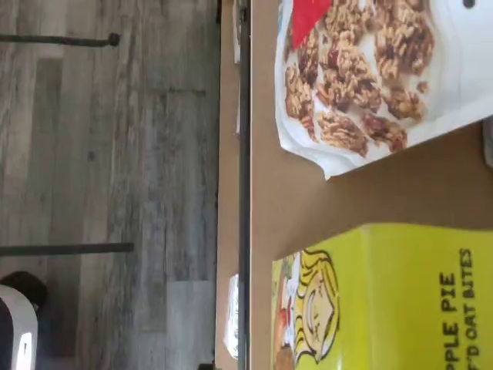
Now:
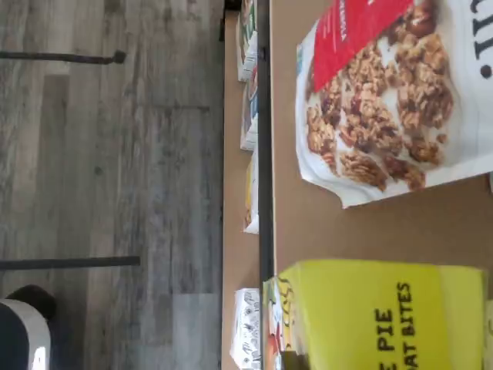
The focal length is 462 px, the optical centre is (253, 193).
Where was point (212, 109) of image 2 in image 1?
[209, 93]
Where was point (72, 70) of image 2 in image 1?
[66, 53]
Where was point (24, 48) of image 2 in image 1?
[17, 31]
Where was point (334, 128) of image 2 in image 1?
[312, 87]
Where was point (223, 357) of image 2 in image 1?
[217, 345]
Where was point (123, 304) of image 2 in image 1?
[116, 291]
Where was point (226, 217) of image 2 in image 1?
[221, 203]
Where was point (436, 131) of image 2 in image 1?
[416, 79]
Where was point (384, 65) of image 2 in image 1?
[361, 8]
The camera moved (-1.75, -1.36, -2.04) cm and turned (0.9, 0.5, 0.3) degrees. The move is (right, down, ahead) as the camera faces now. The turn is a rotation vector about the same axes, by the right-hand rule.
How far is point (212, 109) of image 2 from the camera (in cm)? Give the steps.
In image 1: (209, 93)
Lens distortion: small
With the camera's turn undone = (209, 93) rotated by (-0.9, -0.5, -0.3) degrees = (205, 101)
Disparity in y = 101 − 109 = -8 px, too small to triangulate
Depth ≈ 108.0 cm
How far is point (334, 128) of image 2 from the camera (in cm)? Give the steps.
In image 1: (312, 87)
Lens distortion: small
With the camera's turn undone = (312, 87) rotated by (-0.9, -0.5, -0.3) degrees = (307, 94)
Disparity in y = 94 − 128 = -34 px
Pixels from centre = 94 − 193 = -99 px
Depth = (focal length × move down − pixels from centre × move ahead) ÷ disparity = (462 × (-1.36) − (-99) × (-2.04)) ÷ (-34) = (-628.32 − 201.96) ÷ (-34) = -830.28 ÷ (-34) = 24.4 cm
